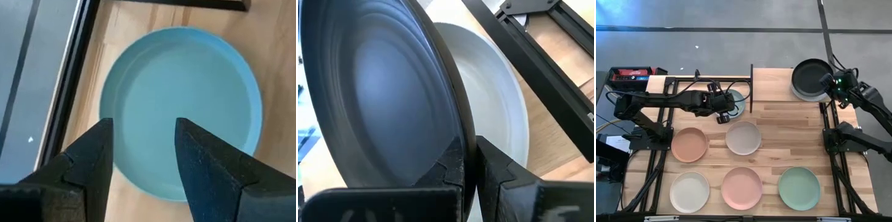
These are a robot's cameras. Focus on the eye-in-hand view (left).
Suppose you drive the end effector forward by 100 millimeters. Would you still come up short of the light blue plate at column 181, row 109? Answer yes or no. yes
Does the ray from the fingers go within 40 millimeters of the light blue plate at column 181, row 109? Answer yes or no. no
